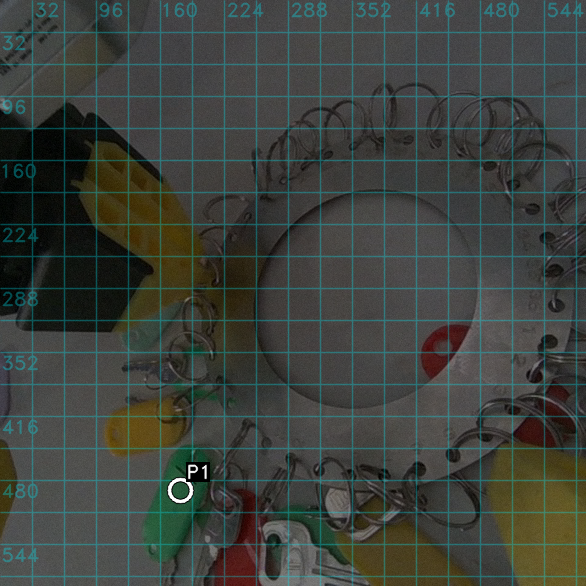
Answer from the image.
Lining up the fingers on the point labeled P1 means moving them 3 centimetres left and 9 centimetres down.
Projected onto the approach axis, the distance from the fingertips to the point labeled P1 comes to 7 centimetres.
